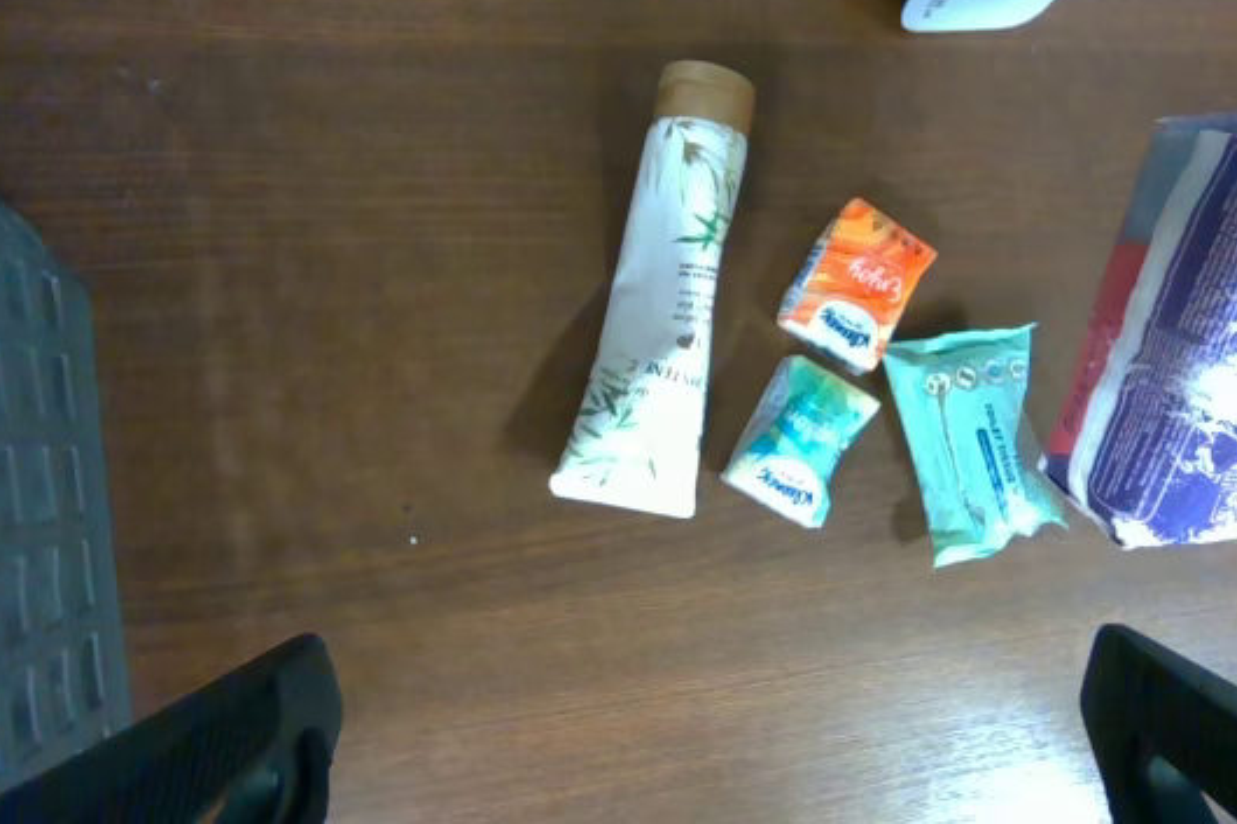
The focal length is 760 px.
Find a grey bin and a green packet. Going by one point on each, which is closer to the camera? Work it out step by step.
Grey bin: pixel (47, 673), depth ≈ 26.3 cm
Green packet: pixel (960, 372), depth ≈ 38.6 cm
Compare the depths: 26.3 < 38.6
Closer: grey bin
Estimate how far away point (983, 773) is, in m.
0.415
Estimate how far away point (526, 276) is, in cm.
37.5
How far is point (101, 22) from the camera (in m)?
0.341
